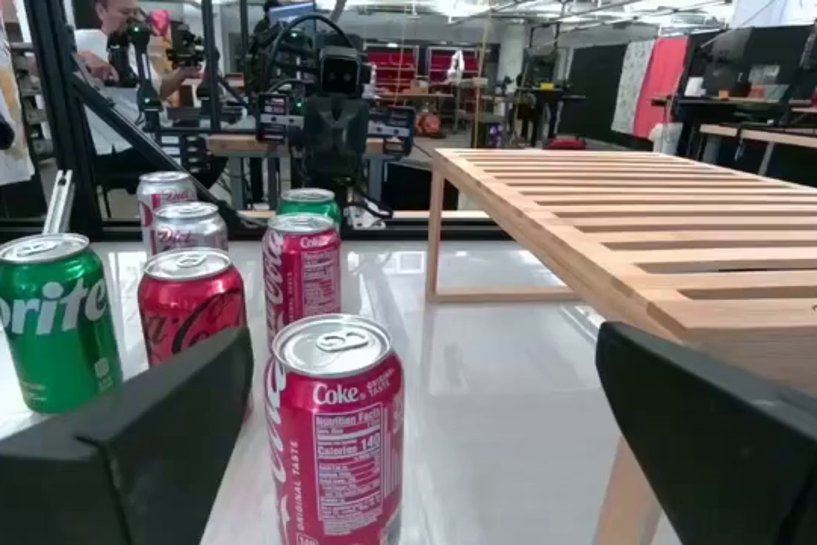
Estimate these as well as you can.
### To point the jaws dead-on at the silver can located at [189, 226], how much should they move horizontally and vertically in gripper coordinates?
Move the gripper 16.9 centimetres left and 5.5 centimetres down.

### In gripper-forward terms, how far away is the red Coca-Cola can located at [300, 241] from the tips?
27.3 centimetres in the pointing direction.

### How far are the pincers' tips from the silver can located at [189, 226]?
Close to 35.4 centimetres.

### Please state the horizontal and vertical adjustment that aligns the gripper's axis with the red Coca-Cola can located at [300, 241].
Go 7.1 centimetres left and 5.8 centimetres down.

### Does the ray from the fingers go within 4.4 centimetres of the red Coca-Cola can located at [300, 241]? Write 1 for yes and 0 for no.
0

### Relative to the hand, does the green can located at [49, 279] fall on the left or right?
left

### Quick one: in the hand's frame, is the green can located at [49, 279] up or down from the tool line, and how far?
The TCP, moving up or down in the gripper's own frame to center on the green can located at [49, 279], needs to go 6.1 centimetres down.

